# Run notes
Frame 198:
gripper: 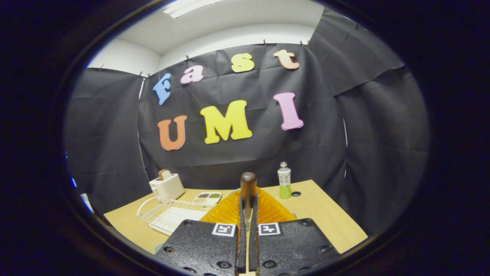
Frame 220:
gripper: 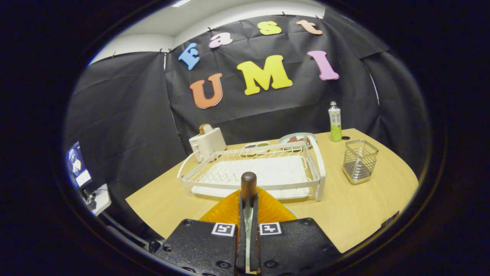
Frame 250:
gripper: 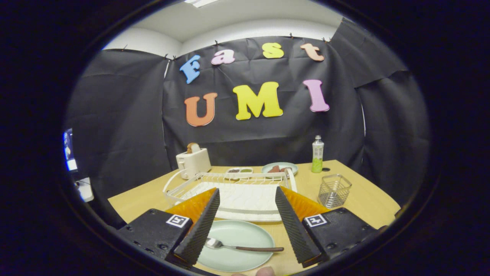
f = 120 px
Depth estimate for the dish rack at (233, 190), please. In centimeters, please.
The depth is 47.7 cm.

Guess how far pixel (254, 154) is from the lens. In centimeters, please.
92.7 cm from the camera.

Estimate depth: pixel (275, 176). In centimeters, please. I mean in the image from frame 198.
85.4 cm or so.

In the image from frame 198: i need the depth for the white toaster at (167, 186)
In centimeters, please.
55.0 cm from the camera.

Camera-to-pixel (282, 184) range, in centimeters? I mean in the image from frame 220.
It's about 23.1 cm away.

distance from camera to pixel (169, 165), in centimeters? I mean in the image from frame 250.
It's roughly 97.1 cm from the lens.

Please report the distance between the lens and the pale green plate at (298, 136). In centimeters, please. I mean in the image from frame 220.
Maybe 71.5 cm.

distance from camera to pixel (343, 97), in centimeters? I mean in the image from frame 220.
About 65.1 cm.

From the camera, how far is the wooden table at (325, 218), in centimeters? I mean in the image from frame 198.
About 28.9 cm.

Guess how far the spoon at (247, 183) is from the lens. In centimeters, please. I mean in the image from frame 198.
The spoon at (247, 183) sits about 10.7 cm away.

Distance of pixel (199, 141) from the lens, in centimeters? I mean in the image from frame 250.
Close to 97.3 cm.

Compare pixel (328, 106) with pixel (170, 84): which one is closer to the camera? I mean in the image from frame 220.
The closer one is pixel (328, 106).

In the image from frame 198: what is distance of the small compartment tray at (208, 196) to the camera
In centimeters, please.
About 64.3 cm.

